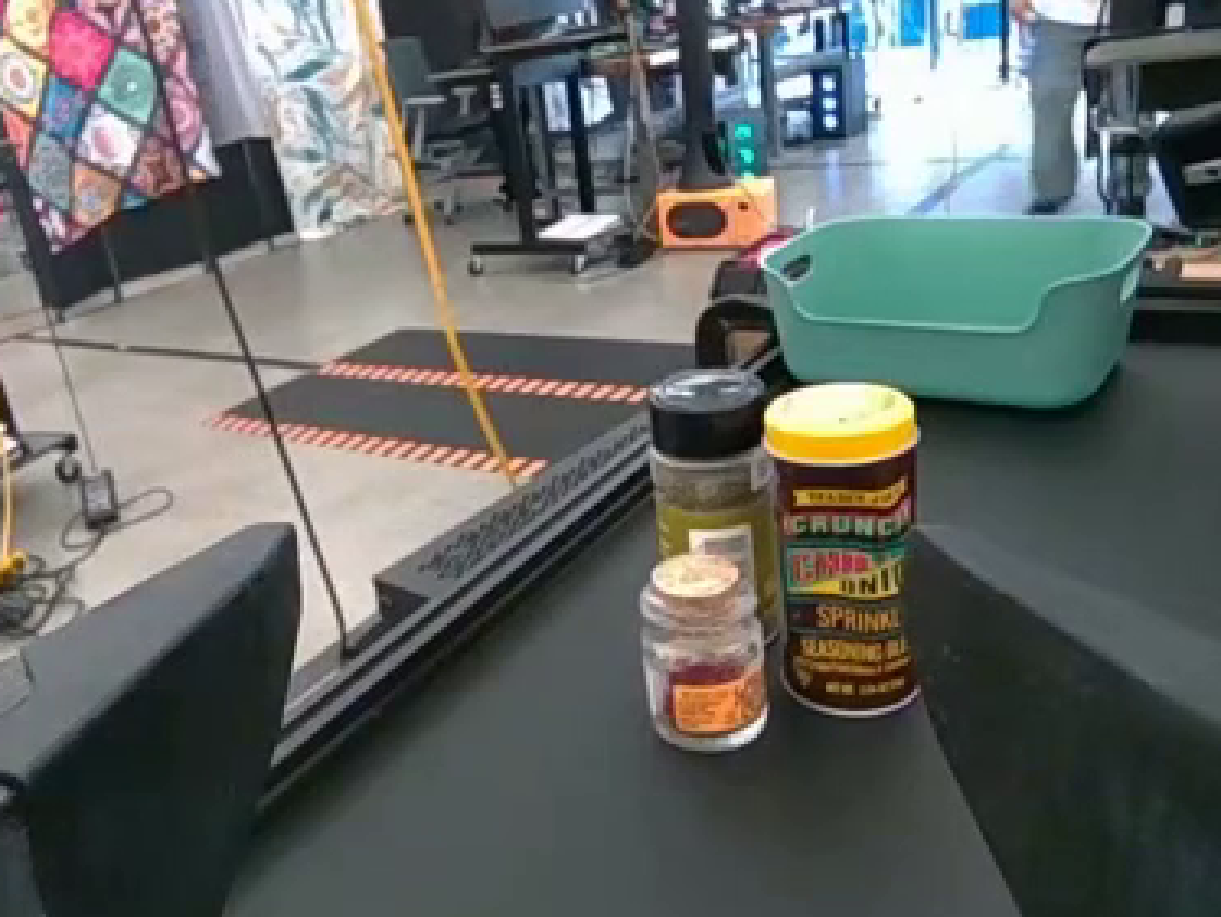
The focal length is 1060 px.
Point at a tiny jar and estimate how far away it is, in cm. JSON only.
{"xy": [706, 647], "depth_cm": 35.2}
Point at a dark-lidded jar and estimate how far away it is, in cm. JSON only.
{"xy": [713, 471], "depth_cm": 39.0}
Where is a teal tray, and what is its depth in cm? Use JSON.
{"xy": [896, 292], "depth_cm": 73.4}
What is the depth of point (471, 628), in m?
0.45
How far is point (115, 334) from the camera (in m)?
4.65
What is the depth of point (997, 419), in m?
0.58
